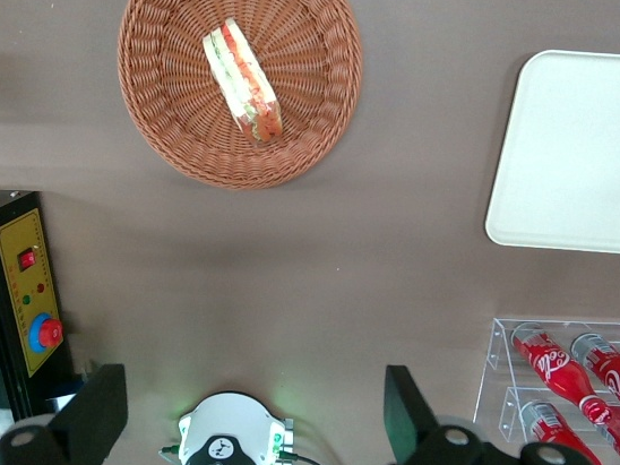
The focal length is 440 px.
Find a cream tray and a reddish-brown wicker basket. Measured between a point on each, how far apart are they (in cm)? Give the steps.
Cream tray: pixel (582, 156), depth ≈ 59.4 cm
Reddish-brown wicker basket: pixel (153, 123), depth ≈ 56.5 cm
Gap in the image plane ≈ 57.5 cm
Depth gap = 59.4 − 56.5 = 2.9 cm
Total distance = √(gap in the image plane² + depth gap²) = √(57.5² + 2.9²) = 57.6 cm
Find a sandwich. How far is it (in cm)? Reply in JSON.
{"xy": [243, 79], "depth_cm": 48.6}
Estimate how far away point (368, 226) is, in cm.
64.3
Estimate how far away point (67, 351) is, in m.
0.730
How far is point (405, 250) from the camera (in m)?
0.654
